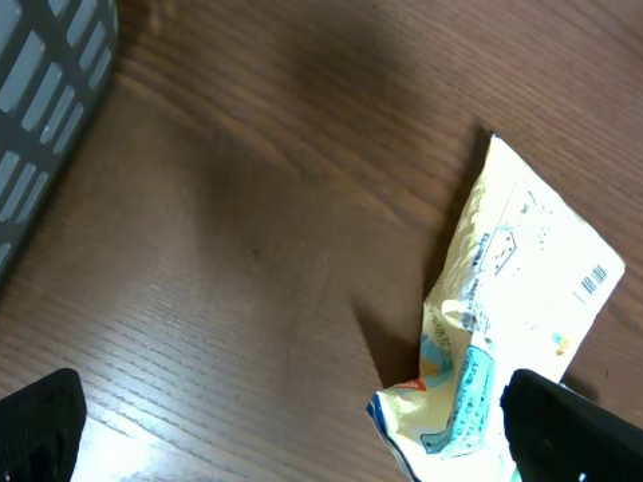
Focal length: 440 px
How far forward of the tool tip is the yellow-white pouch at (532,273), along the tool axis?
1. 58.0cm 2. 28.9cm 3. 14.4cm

3

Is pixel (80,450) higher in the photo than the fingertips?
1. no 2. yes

1

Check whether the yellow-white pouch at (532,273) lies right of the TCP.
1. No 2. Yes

2

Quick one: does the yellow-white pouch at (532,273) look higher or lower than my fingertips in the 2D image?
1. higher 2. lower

1

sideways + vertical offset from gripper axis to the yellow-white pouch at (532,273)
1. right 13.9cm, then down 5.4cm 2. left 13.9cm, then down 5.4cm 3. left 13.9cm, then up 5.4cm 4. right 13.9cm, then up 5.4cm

1

